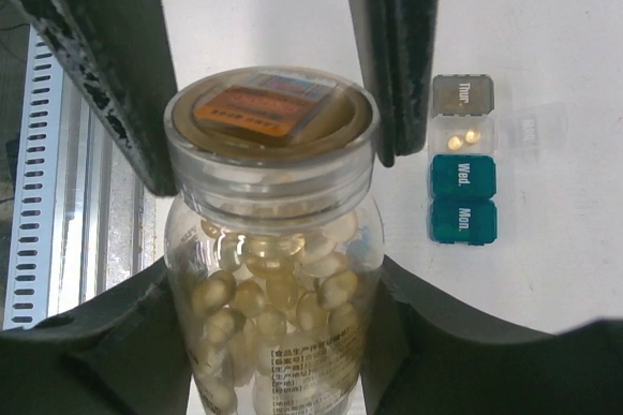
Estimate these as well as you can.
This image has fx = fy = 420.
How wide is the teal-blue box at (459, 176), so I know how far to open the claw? The breadth of the teal-blue box at (459, 176) is about 2.9 cm.
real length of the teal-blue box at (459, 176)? The real-world length of the teal-blue box at (459, 176) comes to approximately 4.1 cm.
